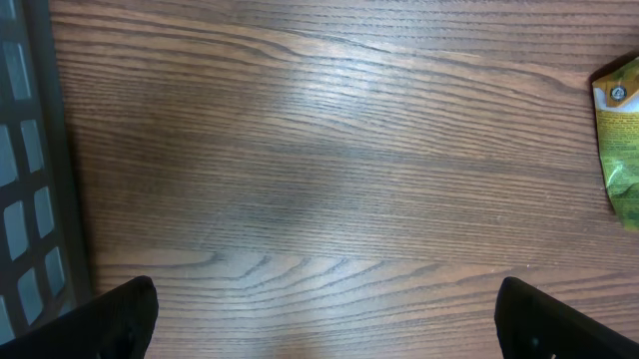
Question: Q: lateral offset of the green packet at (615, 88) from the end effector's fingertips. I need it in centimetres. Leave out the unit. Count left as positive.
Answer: -21.2

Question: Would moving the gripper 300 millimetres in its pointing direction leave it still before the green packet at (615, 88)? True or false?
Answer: false

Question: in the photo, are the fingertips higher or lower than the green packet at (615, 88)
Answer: lower

